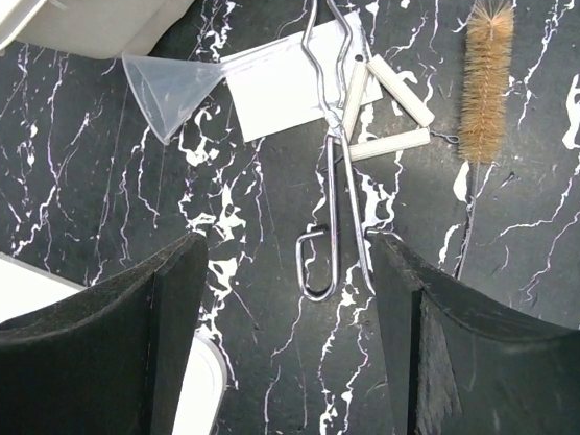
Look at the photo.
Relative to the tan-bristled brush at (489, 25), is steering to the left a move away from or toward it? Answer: away from
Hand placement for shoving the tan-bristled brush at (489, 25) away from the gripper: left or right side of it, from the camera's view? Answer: left
